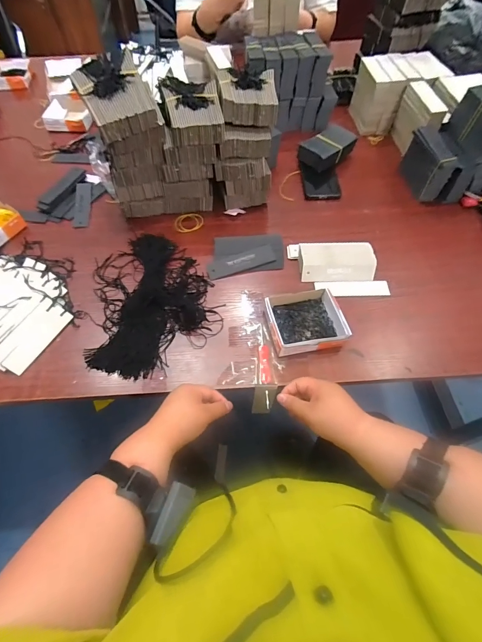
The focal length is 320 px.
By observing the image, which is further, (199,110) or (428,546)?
(199,110)

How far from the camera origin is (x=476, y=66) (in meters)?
0.883

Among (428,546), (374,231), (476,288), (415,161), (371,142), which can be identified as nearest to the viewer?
(428,546)

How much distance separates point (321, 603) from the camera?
0.186m

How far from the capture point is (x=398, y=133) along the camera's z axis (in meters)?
0.852

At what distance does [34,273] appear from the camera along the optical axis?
1.873 ft

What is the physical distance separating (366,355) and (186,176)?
464mm

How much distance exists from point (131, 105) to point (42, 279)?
318 millimetres

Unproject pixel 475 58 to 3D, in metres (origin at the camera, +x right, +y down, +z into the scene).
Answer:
(0.548, -0.611, 0.870)

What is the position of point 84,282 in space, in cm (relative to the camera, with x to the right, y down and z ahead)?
(-28.9, -6.8, 59.4)

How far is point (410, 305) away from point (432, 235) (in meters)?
0.176

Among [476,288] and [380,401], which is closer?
[476,288]

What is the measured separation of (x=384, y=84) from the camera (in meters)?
0.807

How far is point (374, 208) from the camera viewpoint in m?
0.711

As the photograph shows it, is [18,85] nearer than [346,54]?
Yes

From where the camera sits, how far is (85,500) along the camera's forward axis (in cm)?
30.7

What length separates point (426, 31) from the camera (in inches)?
33.28

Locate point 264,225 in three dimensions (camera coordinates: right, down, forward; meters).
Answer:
(0.046, -0.193, 0.701)

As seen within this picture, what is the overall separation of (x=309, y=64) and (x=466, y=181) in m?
0.414

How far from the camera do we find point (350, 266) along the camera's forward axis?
0.603 metres

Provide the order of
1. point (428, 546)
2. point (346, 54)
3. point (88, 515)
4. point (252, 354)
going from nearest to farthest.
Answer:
point (428, 546)
point (88, 515)
point (252, 354)
point (346, 54)

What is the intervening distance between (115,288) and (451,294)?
586 millimetres

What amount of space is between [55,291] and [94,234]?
16.9 centimetres
